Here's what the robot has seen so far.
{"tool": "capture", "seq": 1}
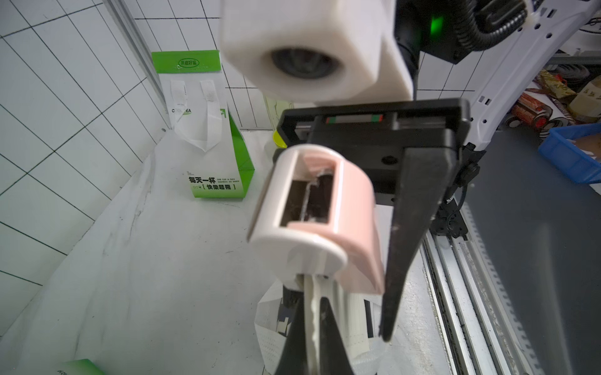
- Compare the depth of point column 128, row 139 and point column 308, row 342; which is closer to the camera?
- Point column 308, row 342.
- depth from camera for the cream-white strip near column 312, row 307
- 2.9 inches.
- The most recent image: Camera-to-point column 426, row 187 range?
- 3.5 inches.
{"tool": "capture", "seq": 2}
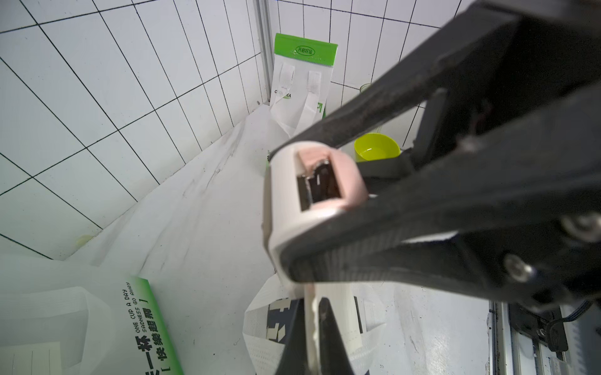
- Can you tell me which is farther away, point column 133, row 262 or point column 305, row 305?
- Point column 133, row 262.
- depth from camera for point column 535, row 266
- 2.4 inches.
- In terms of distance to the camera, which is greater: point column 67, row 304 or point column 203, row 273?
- Point column 203, row 273.
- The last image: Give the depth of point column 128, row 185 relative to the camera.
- 18.1 inches.
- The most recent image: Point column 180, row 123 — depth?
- 20.2 inches.
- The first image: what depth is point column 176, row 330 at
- 13.0 inches.
